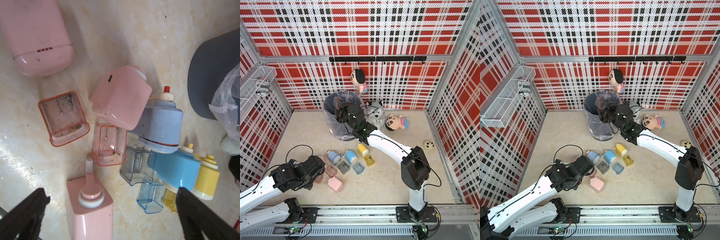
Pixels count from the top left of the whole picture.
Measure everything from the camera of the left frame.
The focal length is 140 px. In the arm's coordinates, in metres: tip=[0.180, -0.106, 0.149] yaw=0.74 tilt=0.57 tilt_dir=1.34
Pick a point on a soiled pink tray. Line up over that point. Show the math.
Soiled pink tray: at (63, 118)
Where the gripper would land: (69, 139)
Offset right in the picture ≈ -0.006 m
Offset up in the picture ≈ 0.032 m
Picture right, in the arm's axes = (cos(yaw), sin(yaw)) = (cos(0.74), sin(0.74)) = (0.738, 0.674)
Picture up, in the arm's axes = (-sin(yaw), cos(yaw)) = (-0.674, 0.738)
Move = offset right × picture right + offset up × picture up = -0.006 × (0.738, 0.674) + 0.032 × (-0.674, 0.738) = (-0.026, 0.020) m
Goal = tip + move = (0.180, -0.106) + (-0.026, 0.020) = (0.154, -0.086) m
Distance to move = √((-0.026)² + 0.020²) = 0.033 m
Already lined up (within 0.02 m)? 0.033 ≥ 0.02, so no
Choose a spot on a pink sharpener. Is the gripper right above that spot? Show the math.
Pink sharpener: at (90, 207)
Where the gripper would land: (69, 139)
Offset right in the picture ≈ 0.009 m
Offset up in the picture ≈ -0.066 m
Picture right, in the arm's axes = (cos(yaw), sin(yaw)) = (cos(0.74), sin(0.74)) = (0.738, 0.674)
Picture up, in the arm's axes = (-sin(yaw), cos(yaw)) = (-0.674, 0.738)
Move = offset right × picture right + offset up × picture up = 0.009 × (0.738, 0.674) + (-0.066) × (-0.674, 0.738) = (0.051, -0.043) m
Goal = tip + move = (0.180, -0.106) + (0.051, -0.043) = (0.231, -0.149) m
Distance to move = √(0.051² + (-0.043)²) = 0.067 m
Lined up (within 0.02 m)? 0.067 ≥ 0.02, so no
